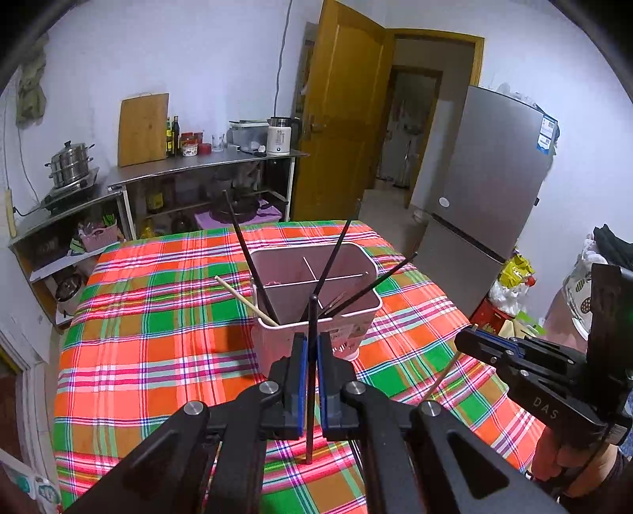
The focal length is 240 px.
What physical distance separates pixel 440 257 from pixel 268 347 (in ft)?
3.983

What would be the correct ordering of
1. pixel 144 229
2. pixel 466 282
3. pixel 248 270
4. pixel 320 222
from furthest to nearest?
pixel 144 229
pixel 466 282
pixel 320 222
pixel 248 270

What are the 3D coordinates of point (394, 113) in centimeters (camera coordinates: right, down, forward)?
(121.6, -246.1, 292.5)

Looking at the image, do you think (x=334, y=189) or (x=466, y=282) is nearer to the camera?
(x=466, y=282)

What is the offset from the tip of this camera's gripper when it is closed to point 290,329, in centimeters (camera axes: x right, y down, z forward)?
(-2.4, 2.0, 11.3)

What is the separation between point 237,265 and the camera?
45.4 cm

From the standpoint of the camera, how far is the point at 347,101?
1.440m

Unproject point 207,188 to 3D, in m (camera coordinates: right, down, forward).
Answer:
(-0.713, -0.589, 1.448)

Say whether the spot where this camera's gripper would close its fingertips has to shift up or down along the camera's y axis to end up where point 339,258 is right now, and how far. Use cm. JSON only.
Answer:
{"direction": "up", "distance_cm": 5.9}

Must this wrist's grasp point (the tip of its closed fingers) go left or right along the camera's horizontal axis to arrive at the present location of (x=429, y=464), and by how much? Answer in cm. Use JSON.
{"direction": "right", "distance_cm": 3.3}

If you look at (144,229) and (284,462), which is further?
(144,229)

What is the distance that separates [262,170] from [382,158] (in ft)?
7.966

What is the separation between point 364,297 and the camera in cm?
30.9

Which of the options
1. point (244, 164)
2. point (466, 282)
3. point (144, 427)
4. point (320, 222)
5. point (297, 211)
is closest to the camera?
point (144, 427)

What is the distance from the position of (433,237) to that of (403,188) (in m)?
2.780

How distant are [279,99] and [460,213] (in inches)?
58.37

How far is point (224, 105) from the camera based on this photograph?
1249 mm

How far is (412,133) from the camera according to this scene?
324.3cm

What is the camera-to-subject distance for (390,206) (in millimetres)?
2957

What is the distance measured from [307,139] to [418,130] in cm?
270.3

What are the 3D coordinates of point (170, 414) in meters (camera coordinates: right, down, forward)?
(-0.176, 0.170, 0.224)

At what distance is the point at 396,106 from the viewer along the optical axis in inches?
113.14

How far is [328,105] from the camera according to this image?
1.377 meters

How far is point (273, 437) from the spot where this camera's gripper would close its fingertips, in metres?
0.067

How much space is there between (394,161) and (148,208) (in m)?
3.577

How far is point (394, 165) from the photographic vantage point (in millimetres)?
3535
